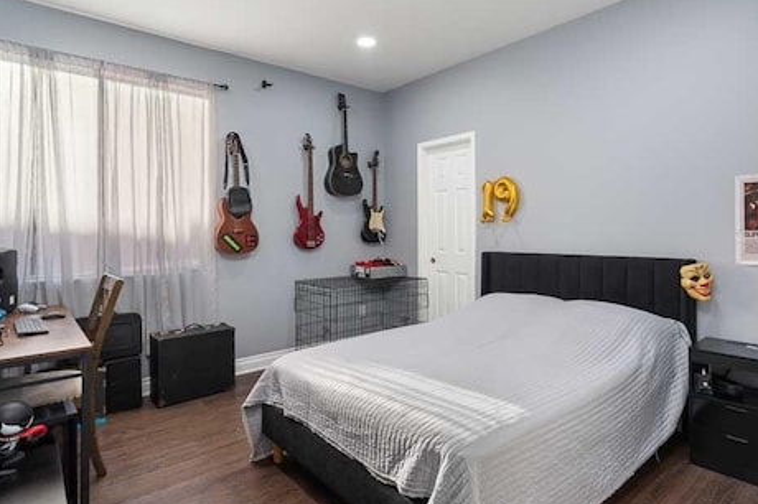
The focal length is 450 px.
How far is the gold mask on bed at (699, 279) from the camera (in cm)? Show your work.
Edge pixels: (697, 261), (697, 301)
Physical size ≈ 22.9 cm
Size in the image = 301 - 261 = 40 px
Depth = focal length · physical size / size in the image = 450 · 22.9 / 40 = 257.6 cm
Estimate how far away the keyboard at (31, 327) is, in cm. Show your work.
Edge pixels: (14, 327), (45, 323)
Physical size ≈ 15.4 cm
Size in the image = √((45 - 14)² + (327 - 323)²) = 31 px
Depth = focal length · physical size / size in the image = 450 · 15.4 / 31 = 223.5 cm
